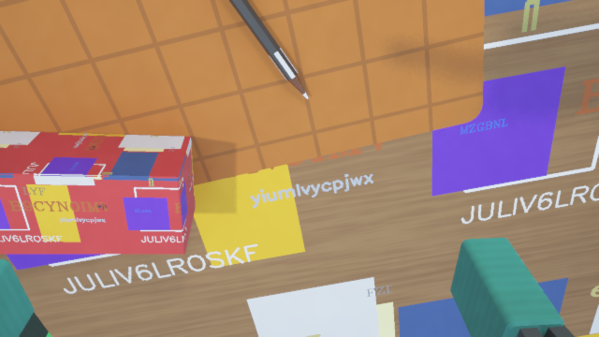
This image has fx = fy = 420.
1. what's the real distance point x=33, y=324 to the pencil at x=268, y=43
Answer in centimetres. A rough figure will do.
75
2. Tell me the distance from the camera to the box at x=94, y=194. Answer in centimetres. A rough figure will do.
26
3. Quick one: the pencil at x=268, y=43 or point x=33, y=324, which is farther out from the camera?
point x=33, y=324
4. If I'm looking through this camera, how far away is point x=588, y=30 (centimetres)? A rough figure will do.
29
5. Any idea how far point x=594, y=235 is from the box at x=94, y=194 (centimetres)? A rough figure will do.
43
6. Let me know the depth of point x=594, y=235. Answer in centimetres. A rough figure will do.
39
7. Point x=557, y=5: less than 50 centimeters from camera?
Yes
